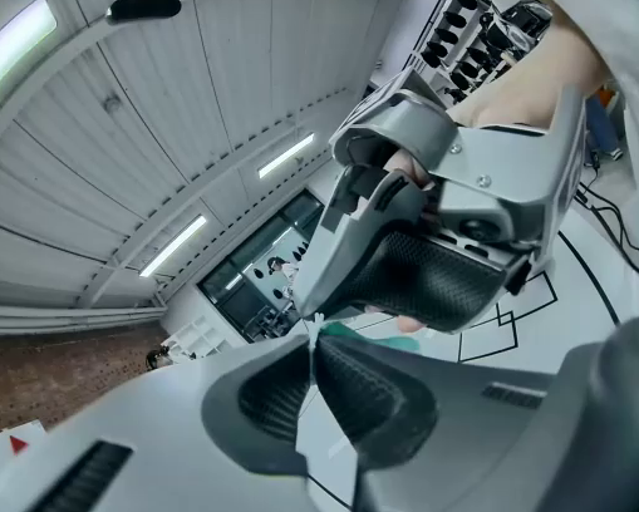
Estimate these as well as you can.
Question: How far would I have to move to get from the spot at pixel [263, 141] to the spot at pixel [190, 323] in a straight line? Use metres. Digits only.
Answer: 3.3

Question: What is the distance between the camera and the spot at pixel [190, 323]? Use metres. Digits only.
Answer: 2.9

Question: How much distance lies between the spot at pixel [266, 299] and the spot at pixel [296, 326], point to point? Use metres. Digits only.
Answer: 0.9

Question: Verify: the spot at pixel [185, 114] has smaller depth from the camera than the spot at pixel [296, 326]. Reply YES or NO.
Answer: YES

